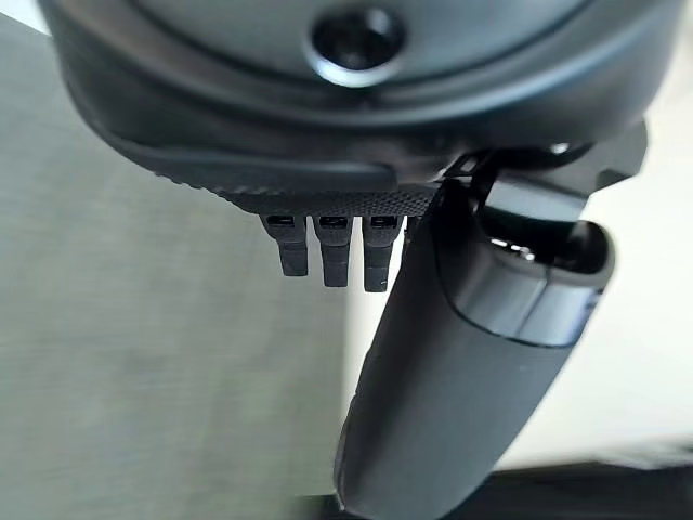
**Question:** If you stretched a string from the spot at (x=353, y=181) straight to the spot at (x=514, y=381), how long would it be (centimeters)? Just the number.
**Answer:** 5.5

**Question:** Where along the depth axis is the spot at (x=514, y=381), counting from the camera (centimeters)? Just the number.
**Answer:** 7.1

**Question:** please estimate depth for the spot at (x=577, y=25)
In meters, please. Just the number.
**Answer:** 0.040

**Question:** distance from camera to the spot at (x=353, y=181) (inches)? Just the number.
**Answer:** 2.5

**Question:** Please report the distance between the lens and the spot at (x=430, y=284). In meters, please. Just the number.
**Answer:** 0.069

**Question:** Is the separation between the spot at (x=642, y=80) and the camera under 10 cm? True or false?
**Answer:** true

